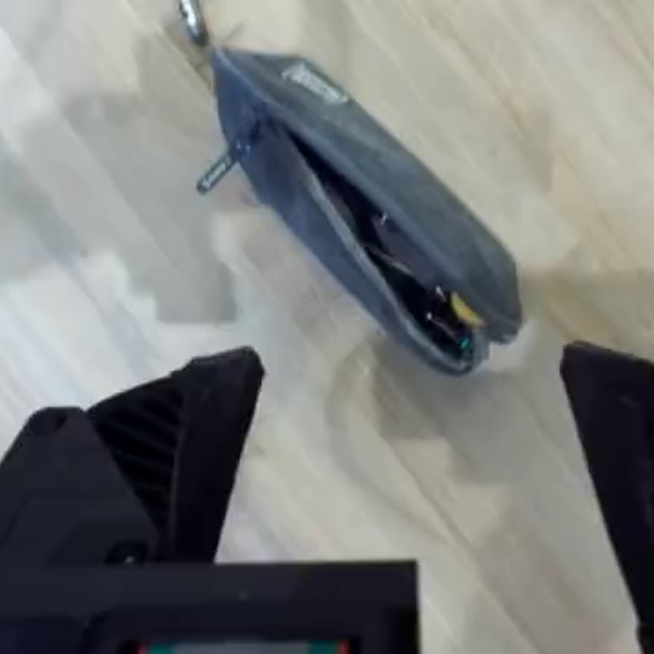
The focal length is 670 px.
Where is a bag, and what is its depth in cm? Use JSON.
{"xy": [362, 191], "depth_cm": 35.1}
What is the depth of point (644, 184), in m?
0.414
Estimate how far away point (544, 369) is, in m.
0.428
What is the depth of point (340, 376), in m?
0.444
